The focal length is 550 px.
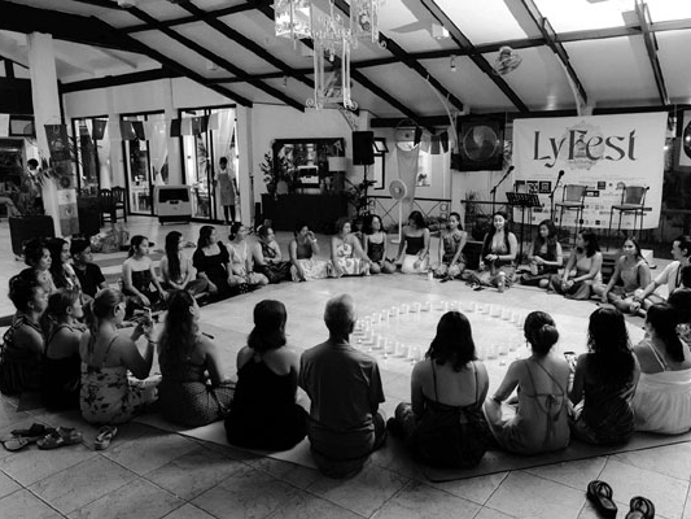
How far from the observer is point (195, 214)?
14924 millimetres

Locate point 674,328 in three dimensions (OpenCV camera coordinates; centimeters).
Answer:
(186, 39, 308)

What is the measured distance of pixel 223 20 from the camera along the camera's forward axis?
9658mm

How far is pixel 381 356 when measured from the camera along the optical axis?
15.2 ft

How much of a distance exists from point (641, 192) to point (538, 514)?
7.92 meters

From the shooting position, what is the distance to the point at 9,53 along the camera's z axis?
15041 mm

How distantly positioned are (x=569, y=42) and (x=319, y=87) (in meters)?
5.02

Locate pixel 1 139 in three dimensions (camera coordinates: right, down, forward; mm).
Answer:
(-9848, -3441, 16243)

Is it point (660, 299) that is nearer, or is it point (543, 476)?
point (543, 476)

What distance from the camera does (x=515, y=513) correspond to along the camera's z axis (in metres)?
2.51

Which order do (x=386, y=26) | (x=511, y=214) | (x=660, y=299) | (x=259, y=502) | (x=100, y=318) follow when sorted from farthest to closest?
1. (x=511, y=214)
2. (x=386, y=26)
3. (x=660, y=299)
4. (x=100, y=318)
5. (x=259, y=502)

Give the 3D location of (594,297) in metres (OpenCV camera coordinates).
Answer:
(2.87, 0.44, 6.32)

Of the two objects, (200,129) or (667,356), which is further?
(200,129)

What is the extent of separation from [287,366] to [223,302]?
367 centimetres

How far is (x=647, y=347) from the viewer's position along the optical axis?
311cm

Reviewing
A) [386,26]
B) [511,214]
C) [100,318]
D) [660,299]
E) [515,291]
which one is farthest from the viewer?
[511,214]

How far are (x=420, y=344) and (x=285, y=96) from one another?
9.01 metres

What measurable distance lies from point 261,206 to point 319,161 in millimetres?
1778

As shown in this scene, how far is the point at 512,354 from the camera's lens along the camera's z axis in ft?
15.2

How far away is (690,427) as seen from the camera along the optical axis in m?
3.20

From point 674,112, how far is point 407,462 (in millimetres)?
8461

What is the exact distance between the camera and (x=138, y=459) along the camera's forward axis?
305cm

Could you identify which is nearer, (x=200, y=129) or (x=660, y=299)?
(x=660, y=299)
